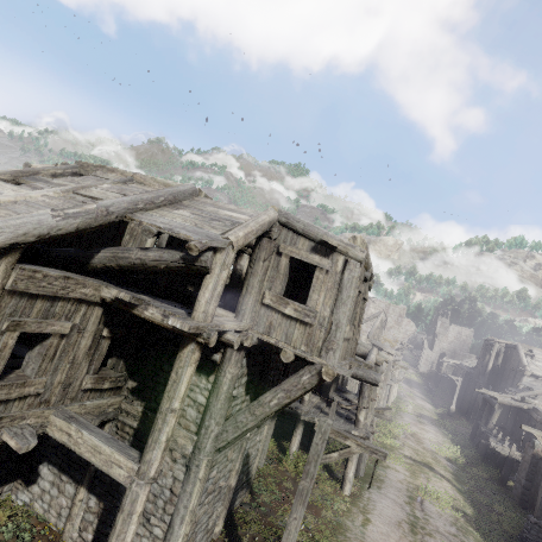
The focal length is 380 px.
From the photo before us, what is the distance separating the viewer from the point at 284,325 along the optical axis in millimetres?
9137

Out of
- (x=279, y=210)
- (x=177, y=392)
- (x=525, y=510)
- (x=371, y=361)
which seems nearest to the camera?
(x=177, y=392)

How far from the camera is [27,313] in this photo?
21.0 feet

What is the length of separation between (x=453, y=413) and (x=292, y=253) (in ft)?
161

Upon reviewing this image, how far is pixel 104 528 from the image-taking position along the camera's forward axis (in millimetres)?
9248

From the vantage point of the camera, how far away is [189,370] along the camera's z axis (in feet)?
23.5

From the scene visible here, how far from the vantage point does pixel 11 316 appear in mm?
6117

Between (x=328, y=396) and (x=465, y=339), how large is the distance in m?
68.9

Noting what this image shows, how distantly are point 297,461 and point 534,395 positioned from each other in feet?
97.2

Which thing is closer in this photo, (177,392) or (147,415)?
(177,392)

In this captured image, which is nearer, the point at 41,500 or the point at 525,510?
the point at 41,500

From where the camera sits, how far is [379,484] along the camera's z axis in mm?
17987

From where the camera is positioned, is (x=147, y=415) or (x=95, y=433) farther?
(x=147, y=415)

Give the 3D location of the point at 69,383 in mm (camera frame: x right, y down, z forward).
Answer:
(-4227, 2334, 7811)

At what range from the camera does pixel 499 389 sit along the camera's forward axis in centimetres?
4970

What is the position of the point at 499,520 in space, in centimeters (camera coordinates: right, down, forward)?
(1055, 1154, 1942)

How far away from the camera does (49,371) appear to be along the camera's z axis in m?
7.28

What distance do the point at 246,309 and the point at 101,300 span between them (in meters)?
3.29

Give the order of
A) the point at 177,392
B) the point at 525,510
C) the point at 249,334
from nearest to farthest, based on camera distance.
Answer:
the point at 177,392
the point at 249,334
the point at 525,510

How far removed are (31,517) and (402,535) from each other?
11.9 metres

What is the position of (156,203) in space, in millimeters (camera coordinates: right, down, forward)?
(-2668, -1555, 8511)

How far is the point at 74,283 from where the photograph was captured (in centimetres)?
706

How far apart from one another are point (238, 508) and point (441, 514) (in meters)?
9.74
